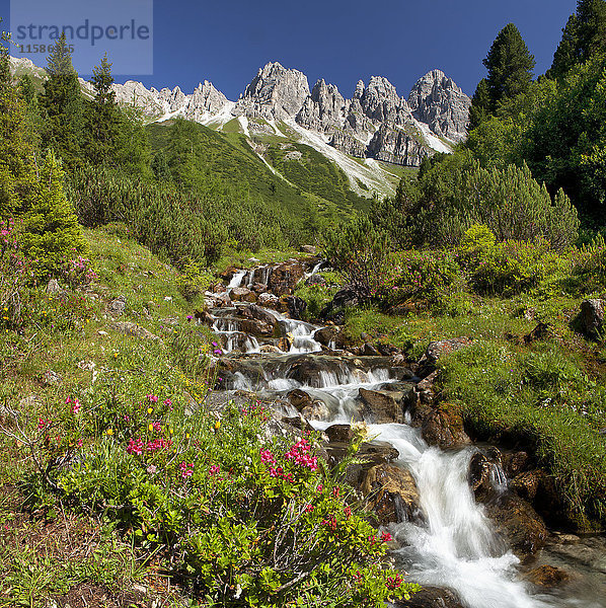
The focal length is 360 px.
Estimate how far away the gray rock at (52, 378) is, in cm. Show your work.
Opposite edges: (41, 378), (61, 378)
Real size ≈ 28.6 cm
Apparent size = 61 − 41 = 20 px
Distance = focal length × real size ÷ apparent size = 360 × 28.6 ÷ 20 = 514.8 cm
